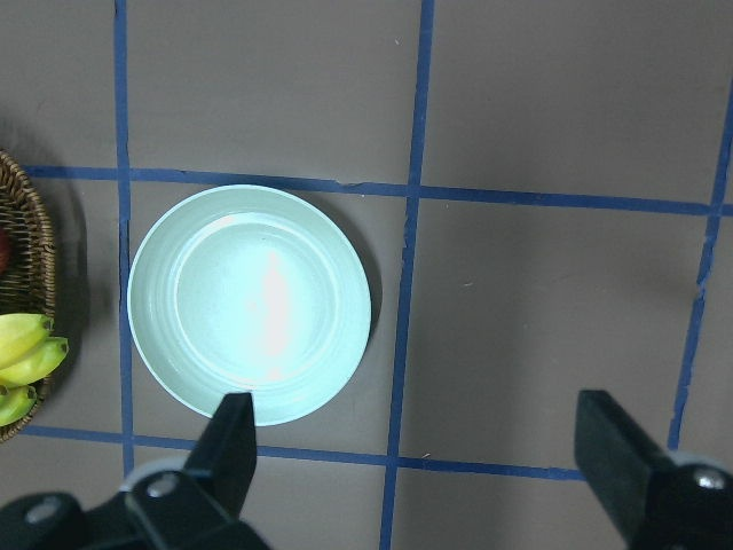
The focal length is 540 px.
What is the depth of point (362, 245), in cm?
43.8
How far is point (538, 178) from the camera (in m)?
0.42
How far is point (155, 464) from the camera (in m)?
0.48
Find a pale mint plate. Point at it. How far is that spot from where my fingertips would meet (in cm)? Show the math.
Where the fingertips would meet: at (414, 403), depth ≈ 15.9 cm
Pale mint plate: at (247, 291), depth ≈ 44.4 cm
Forward = object depth − fingertip depth = 44.4 − 15.9 = 28.5 cm
Right of the fingertips ≈ -11.7 cm
Down from the fingertips ≈ -2.3 cm
Straight-line distance = √(forward² + right² + down²) = √(28.5² + (-11.7)² + (-2.3)²) = 30.9 cm
